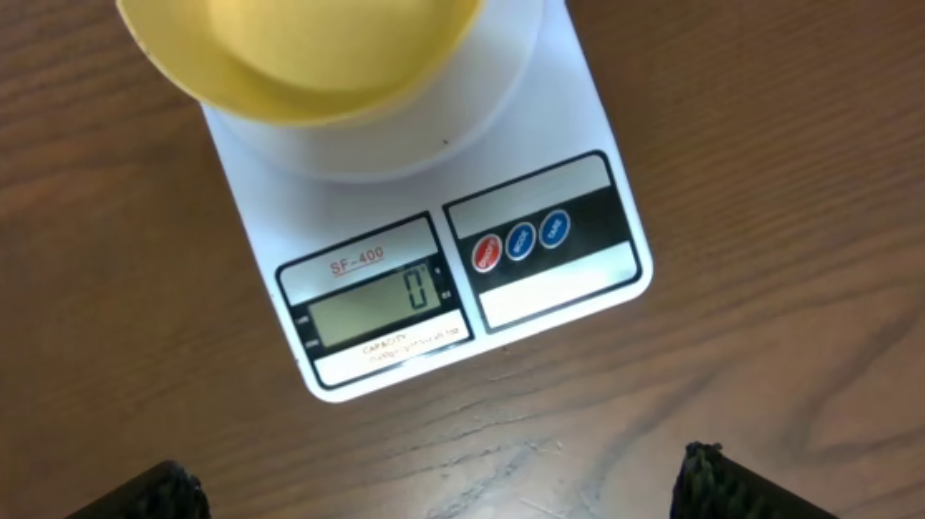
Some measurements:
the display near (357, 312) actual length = 2 inches.
